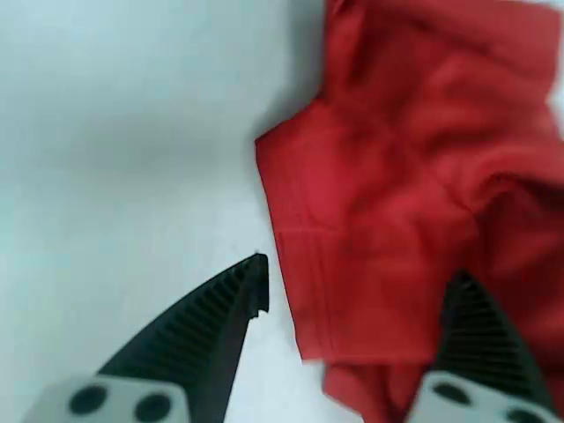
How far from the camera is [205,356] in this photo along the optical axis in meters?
0.088

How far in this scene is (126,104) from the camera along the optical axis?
0.526ft

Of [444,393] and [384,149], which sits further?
[384,149]

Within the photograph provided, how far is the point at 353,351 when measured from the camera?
0.179 m

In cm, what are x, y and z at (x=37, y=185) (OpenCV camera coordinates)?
(-10.2, -1.1, 16.0)

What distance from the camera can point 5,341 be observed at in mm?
166

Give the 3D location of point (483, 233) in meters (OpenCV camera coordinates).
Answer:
(0.090, 0.010, 0.187)

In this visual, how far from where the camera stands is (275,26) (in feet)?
0.538

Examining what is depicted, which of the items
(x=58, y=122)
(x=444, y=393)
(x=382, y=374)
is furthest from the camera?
(x=382, y=374)

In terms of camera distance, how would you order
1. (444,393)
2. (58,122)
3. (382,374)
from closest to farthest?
(444,393)
(58,122)
(382,374)

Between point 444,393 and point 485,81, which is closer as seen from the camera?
point 444,393

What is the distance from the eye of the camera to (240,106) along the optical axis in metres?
0.166

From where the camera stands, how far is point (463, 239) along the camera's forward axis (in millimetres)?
186

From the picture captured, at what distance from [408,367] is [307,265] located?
68 millimetres

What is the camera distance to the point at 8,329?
16.6 centimetres

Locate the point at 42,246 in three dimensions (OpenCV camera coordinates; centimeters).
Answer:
(-10.1, 1.4, 16.3)

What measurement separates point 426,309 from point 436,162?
0.067 meters

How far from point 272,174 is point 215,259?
45mm

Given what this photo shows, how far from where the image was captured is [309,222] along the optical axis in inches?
6.73

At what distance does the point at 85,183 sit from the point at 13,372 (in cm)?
8.7

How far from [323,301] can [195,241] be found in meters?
0.063
